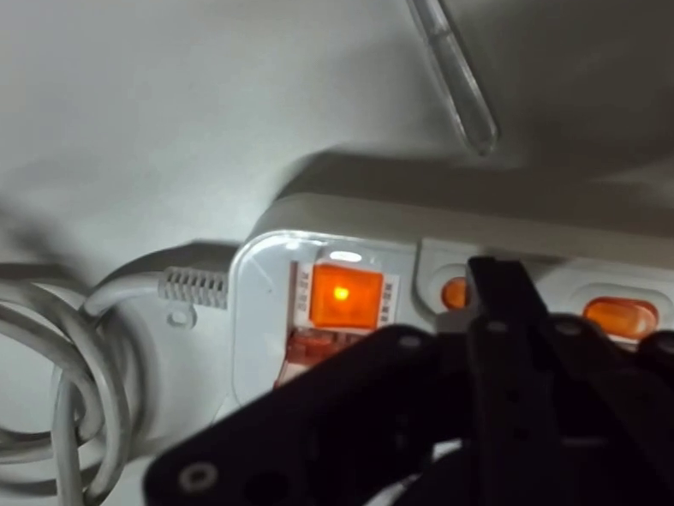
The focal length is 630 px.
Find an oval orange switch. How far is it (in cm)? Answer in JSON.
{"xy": [627, 317], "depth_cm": 18.6}
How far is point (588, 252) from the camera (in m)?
0.19
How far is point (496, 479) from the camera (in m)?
0.08
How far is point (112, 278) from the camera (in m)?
0.23
